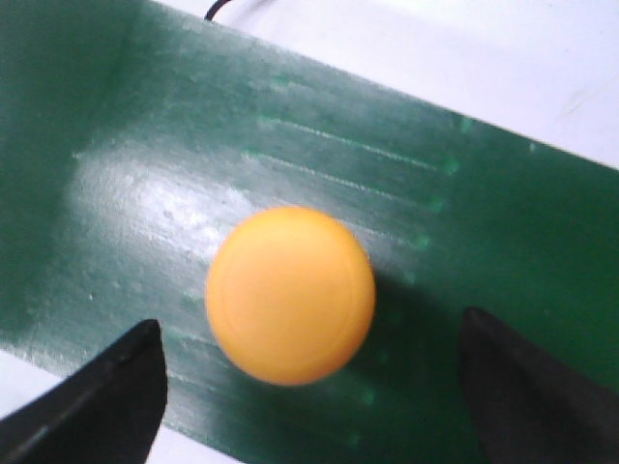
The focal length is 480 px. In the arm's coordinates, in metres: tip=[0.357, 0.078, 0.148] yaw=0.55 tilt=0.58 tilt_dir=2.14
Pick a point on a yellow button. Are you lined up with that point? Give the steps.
Yellow button: pixel (291, 294)
Where the gripper would land: (318, 351)
Gap right in the image ≈ -0.006 m
Gap up in the image ≈ 0.014 m
Image right, in the arm's axes = (cos(yaw), sin(yaw)) = (cos(0.55), sin(0.55)) = (0.853, 0.523)
Image up, in the arm's axes = (-sin(yaw), cos(yaw)) = (-0.523, 0.853)
Move = gap right · image right + gap up · image up = -0.006 · (0.853, 0.523) + 0.014 · (-0.523, 0.853) = (-0.012, 0.009) m
New position = tip + move = (0.357, 0.078) + (-0.012, 0.009) = (0.345, 0.087) m
Distance to move = √((-0.012)² + 0.009²) = 0.015 m
Lined up (within 0.02 m)? 0.015 < 0.02, so yes
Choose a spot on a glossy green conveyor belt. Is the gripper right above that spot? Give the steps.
Glossy green conveyor belt: pixel (156, 125)
Where the gripper would land: (318, 351)
Gap right in the image ≈ -0.062 m
Gap up in the image ≈ 0.085 m
Image right, in the arm's axes = (cos(yaw), sin(yaw)) = (cos(0.55), sin(0.55)) = (0.853, 0.523)
Image up, in the arm's axes = (-sin(yaw), cos(yaw)) = (-0.523, 0.853)
Move = gap right · image right + gap up · image up = -0.062 · (0.853, 0.523) + 0.085 · (-0.523, 0.853) = (-0.097, 0.040) m
New position = tip + move = (0.357, 0.078) + (-0.097, 0.040) = (0.260, 0.118) m
Distance to move = √((-0.097)² + 0.040²) = 0.105 m
Lined up (within 0.02 m)? 0.105 ≥ 0.02, so no
